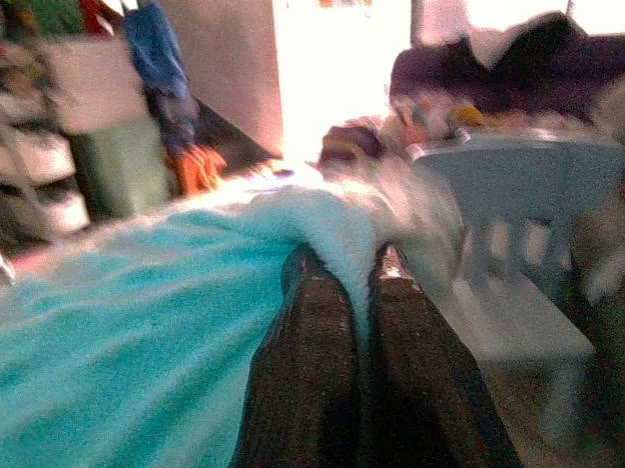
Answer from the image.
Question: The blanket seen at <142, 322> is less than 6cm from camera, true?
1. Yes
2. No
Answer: 2

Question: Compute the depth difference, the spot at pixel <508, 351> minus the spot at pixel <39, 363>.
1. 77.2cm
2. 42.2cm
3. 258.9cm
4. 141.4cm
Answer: 1

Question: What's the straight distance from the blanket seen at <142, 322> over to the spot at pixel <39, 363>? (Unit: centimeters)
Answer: 2.6cm

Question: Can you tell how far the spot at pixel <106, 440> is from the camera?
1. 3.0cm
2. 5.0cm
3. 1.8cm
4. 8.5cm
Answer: 4

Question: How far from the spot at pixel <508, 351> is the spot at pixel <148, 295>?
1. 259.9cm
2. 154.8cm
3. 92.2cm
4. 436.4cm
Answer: 3

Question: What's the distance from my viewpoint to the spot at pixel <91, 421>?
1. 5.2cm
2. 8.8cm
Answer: 2

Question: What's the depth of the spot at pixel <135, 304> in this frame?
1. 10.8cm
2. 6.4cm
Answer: 1

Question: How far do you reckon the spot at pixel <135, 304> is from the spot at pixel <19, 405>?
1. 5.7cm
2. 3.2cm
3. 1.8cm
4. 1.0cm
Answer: 2

